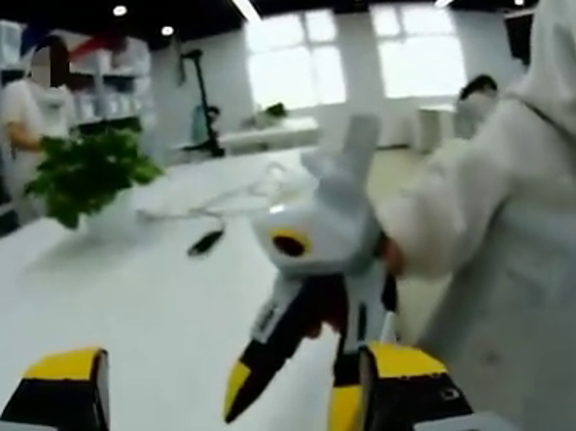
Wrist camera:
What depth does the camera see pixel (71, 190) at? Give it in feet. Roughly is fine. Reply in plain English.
Pixel (71, 190) has a depth from the camera of 2 feet.
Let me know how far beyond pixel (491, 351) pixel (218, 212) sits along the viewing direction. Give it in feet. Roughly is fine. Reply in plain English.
From the camera, pixel (218, 212) is more distant than pixel (491, 351) by 2 feet.
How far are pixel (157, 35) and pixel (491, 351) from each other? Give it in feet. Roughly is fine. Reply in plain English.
Measured in 3D, the distance from pixel (157, 35) to pixel (491, 351) is 18 feet.
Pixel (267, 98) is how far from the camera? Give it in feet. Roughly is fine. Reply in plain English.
In this image, the depth of pixel (267, 98) is roughly 16 feet.
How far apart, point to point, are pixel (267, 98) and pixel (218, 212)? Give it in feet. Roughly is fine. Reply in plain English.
From pixel (267, 98) to pixel (218, 212) it is 14 feet.
